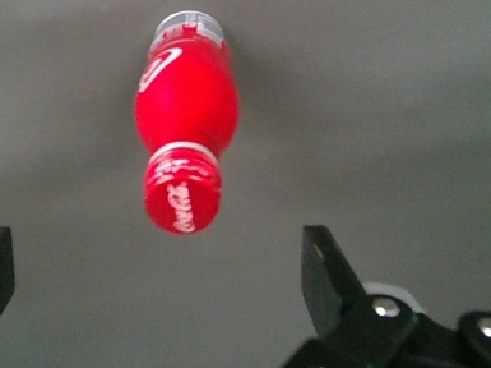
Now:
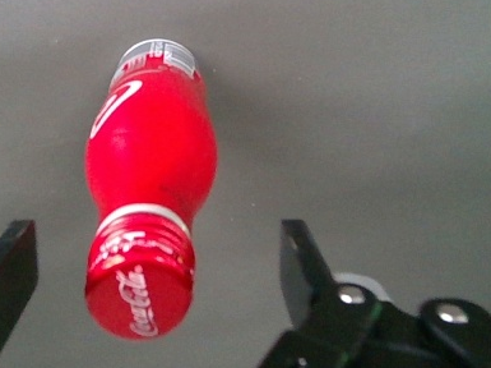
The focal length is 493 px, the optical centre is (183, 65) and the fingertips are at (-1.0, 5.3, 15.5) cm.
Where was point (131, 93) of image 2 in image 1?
[173, 59]
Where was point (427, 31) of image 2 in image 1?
[430, 15]
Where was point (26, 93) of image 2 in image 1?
[76, 51]
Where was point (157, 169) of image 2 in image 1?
[194, 118]
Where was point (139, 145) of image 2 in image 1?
[180, 99]
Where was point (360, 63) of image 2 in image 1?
[367, 40]
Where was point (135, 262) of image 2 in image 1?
[182, 179]
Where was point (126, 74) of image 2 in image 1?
[166, 41]
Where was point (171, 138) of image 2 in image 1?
[204, 96]
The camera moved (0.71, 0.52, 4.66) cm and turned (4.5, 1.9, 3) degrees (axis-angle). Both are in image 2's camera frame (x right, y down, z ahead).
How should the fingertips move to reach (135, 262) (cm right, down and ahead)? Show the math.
Same point in image 1: (182, 179)
Lens distortion: small
Corrected for the turn = (182, 179) rotated by (-4.5, -1.9, -3) degrees = (173, 221)
Disparity in y = 221 − 262 = -41 px
Pixels from centre = 221 − 65 = 156 px
Depth = (focal length × move down − pixels from centre × move ahead) / disparity = (493 × 0.52 − 156 × 4.66) / (-41) = (256.36 − 726.96) / (-41) = -470.6 / (-41) = 11.5 cm
Right of the camera = (x − centre x) × depth / focal length = (135 − 183) × 11.5 / 493 = -1.1 cm
Down from the camera = (y − centre y) × depth / focal length = (262 − 65) × 11.5 / 493 = 4.6 cm
Offset = (right, down, depth) − fingertips = (-1.1, 4.6, 11.5) − (-1.0, 5.3, 15.5) = (-0.1, -0.7, -4.0) cm
Between the fingers? maybe
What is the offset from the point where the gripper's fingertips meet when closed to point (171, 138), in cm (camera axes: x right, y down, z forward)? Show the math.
Same point in image 1: (204, 96)
Lens distortion: small
Corrected for the turn = (204, 96) rotated by (-4.5, -1.9, -3) degrees = (190, 134)
Disparity in x = 190 − 171 = 19 px
Pixels from centre = 190 − 183 = 7 px
Depth = (focal length × move right − pixels from centre × move ahead) / disparity = (493 × 0.71 − 7 × 4.66) / 19 = (350.03 − 32.62) / 19 = 317.41 / 19 = 16.7 cm
Right of the camera = (x − centre x) × depth / focal length = (171 − 183) × 16.7 / 493 = -0.4 cm
Down from the camera = (y − centre y) × depth / focal length = (138 − 65) × 16.7 / 493 = 2.5 cm
Offset = (right, down, depth) − fingertips = (-0.4, 2.5, 16.7) − (-1.0, 5.3, 15.5) = (0.6, -2.8, 1.2) cm
Between the fingers? no
